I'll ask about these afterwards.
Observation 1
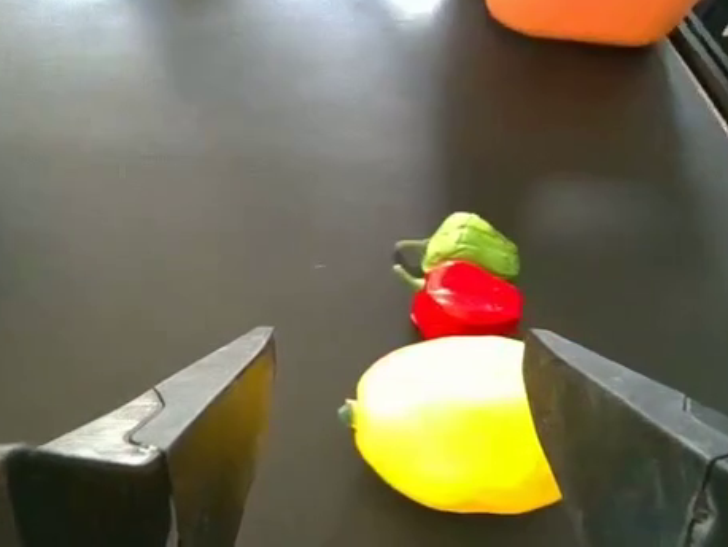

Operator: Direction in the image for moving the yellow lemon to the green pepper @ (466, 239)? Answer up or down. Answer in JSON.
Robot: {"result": "up"}
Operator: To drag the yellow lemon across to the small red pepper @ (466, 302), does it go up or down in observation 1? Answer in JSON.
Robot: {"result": "up"}
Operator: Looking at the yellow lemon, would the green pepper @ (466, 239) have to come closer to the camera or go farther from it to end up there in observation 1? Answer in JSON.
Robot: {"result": "closer"}
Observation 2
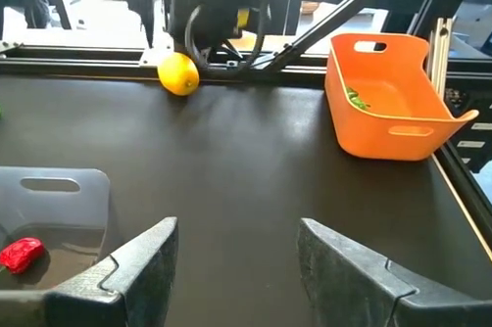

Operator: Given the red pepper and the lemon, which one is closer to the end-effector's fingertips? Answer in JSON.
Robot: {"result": "red pepper"}
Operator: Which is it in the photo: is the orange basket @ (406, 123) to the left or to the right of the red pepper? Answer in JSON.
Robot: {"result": "right"}
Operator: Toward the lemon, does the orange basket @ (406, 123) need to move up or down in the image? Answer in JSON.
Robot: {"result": "up"}
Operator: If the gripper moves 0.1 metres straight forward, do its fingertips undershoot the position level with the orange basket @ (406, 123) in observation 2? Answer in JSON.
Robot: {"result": true}
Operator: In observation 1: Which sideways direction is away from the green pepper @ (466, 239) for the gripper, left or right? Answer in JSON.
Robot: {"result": "left"}
